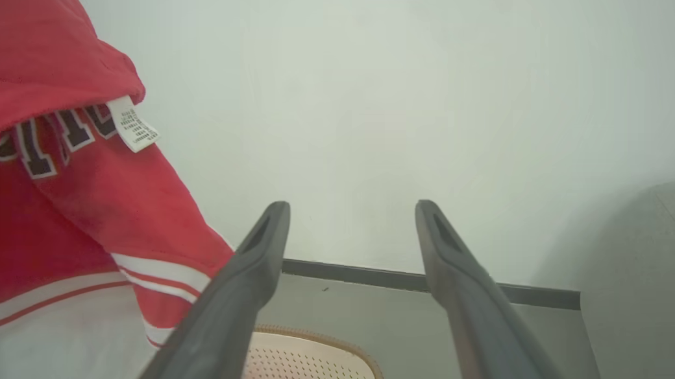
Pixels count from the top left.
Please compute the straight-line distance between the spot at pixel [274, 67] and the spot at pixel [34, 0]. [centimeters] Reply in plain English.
A straight line from the spot at pixel [274, 67] to the spot at pixel [34, 0] would be 42.8 centimeters long.
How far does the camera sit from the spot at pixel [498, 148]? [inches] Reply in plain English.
Looking through the camera, the spot at pixel [498, 148] is about 18.2 inches away.
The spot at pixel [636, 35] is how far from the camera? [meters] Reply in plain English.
Relative to the camera, the spot at pixel [636, 35] sits at a depth of 0.329 meters.
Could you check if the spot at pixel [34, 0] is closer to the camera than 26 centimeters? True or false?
True.
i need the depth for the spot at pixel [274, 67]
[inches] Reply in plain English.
Relative to the camera, the spot at pixel [274, 67] sits at a depth of 21.9 inches.
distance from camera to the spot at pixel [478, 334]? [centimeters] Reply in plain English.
From the lens, the spot at pixel [478, 334] is about 6.1 centimeters away.
